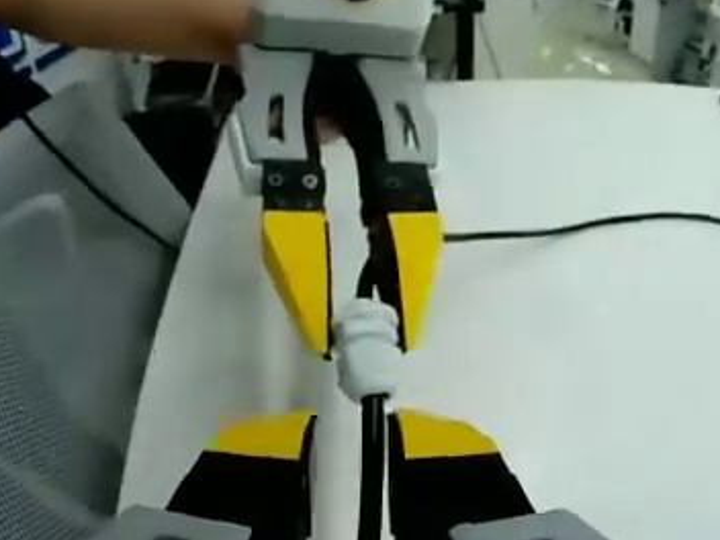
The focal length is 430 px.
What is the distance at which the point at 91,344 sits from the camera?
25.1 cm

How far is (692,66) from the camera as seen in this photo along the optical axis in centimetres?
237.2

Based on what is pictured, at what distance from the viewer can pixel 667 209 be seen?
353 mm

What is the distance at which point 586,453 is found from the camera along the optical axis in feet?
0.670

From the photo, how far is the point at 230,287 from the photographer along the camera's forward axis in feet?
1.054

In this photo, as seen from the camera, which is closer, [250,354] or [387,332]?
[387,332]

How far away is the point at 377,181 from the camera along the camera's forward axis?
0.537ft

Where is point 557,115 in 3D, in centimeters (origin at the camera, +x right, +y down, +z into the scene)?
(27.1, -19.8, 51.7)

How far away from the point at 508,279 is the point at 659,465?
0.577 feet

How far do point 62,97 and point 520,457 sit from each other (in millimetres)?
418

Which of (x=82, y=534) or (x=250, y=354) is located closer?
(x=82, y=534)

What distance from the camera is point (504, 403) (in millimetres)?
236

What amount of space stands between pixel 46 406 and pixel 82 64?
2196 mm

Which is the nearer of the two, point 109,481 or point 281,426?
point 281,426

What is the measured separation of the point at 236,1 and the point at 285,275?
0.696 ft

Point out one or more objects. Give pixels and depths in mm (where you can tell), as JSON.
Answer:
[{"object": "gland", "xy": [365, 344], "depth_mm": 129}, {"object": "cable", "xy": [369, 514]}]

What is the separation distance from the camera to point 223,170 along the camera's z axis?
45.7cm

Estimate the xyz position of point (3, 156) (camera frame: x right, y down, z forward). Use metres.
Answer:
(-0.252, -0.070, 0.223)
